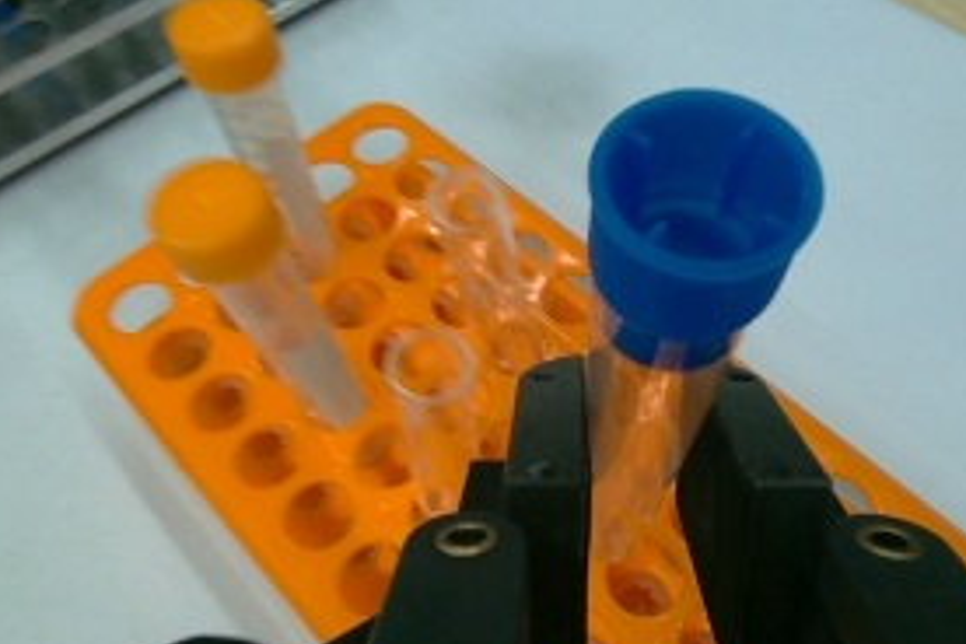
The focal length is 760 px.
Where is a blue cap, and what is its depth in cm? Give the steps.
Location: (701, 173)
Edges: (705, 92), (705, 362)
Apparent size = 362 - 92 = 270 px
True size ≈ 2.1 cm
Depth = focal length * true size / apparent size = 760 * 2.1 / 270 = 5.9 cm
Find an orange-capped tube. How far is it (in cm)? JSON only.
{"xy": [218, 22], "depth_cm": 15.3}
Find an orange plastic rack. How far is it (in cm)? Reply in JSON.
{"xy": [306, 488], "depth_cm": 19.0}
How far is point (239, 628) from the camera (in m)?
0.220
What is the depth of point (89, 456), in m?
0.250
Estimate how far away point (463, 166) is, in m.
0.243
